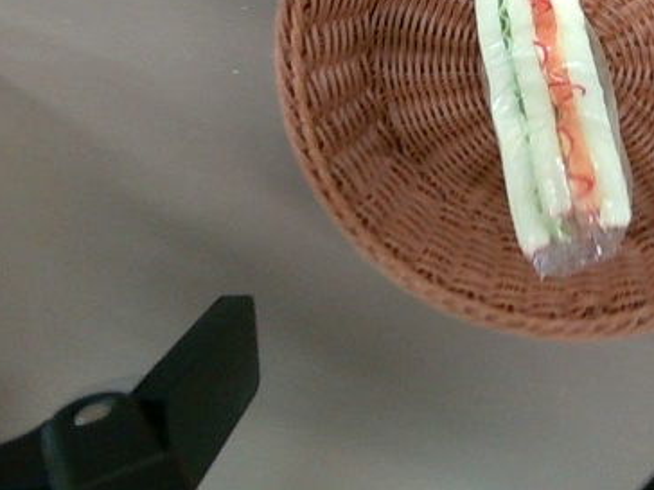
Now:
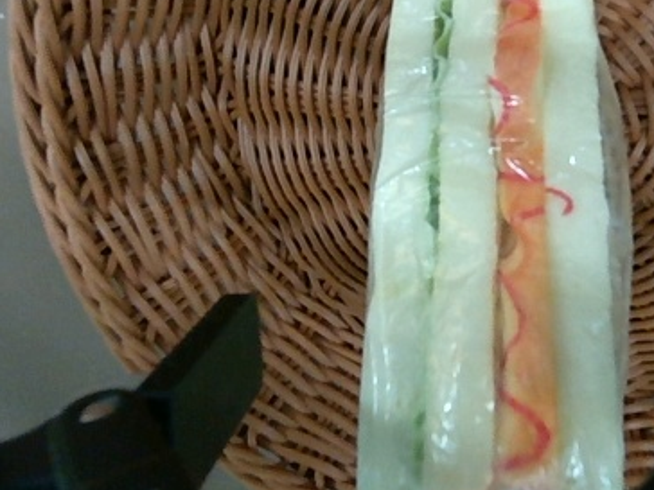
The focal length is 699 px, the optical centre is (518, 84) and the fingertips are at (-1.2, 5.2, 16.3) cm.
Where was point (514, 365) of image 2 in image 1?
[572, 161]
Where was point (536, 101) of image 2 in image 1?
[559, 47]
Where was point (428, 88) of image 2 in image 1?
[505, 53]
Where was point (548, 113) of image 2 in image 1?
[566, 51]
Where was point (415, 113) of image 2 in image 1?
[501, 66]
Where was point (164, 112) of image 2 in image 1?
[351, 104]
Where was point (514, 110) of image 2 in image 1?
[549, 53]
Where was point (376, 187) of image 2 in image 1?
[492, 102]
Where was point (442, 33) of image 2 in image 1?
[505, 25]
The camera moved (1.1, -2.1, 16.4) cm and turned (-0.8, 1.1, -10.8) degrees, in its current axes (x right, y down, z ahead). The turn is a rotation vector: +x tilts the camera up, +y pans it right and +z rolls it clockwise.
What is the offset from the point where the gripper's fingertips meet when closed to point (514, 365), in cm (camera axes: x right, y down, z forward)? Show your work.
Same point in image 1: (572, 161)
Lens distortion: small
Without the rotation = (572, 161) rotated by (0.8, -1.1, 10.8) degrees = (544, 159)
Disparity in y = 159 - 365 = -206 px
Pixels from centre = 159 - 84 = 75 px
Depth = (focal length * move down - pixels from centre * move ahead) / disparity = (699 * (-2.1) - 75 * 16.4) / (-206) = (-1467.9 - 1230) / (-206) = -2697.9 / (-206) = 13.1 cm
Right of the camera = (x - centre x) * depth / focal length = (514 - 518) * 13.1 / 699 = -0.1 cm
Down from the camera = (y - centre y) * depth / focal length = (365 - 84) * 13.1 / 699 = 5.3 cm
From the fingertips = (right, down, depth) - fingertips = (-0.1, 5.3, 13.1) - (-1.2, 5.2, 16.3) = (1.1, 0.1, -3.2) cm
Would the fingertips close on that exact spot? maybe
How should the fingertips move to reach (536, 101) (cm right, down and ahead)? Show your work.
Same point in image 1: (559, 47)
Lens distortion: small
Without the rotation = (559, 47) rotated by (0.8, -1.1, 10.8) degrees = (553, 44)
Disparity in y = 44 - 101 = -57 px
Pixels from centre = 44 - 84 = -40 px
Depth = (focal length * move down - pixels from centre * move ahead) / disparity = (699 * (-2.1) - (-40) * 16.4) / (-57) = (-1467.9 - (-656)) / (-57) = -811.9 / (-57) = 14.2 cm
Right of the camera = (x - centre x) * depth / focal length = (536 - 518) * 14.2 / 699 = 0.4 cm
Down from the camera = (y - centre y) * depth / focal length = (101 - 84) * 14.2 / 699 = 0.3 cm
From the fingertips = (right, down, depth) - fingertips = (0.4, 0.3, 14.2) - (-1.2, 5.2, 16.3) = (1.6, -4.9, -2.1) cm
Would the fingertips close on that exact spot? no
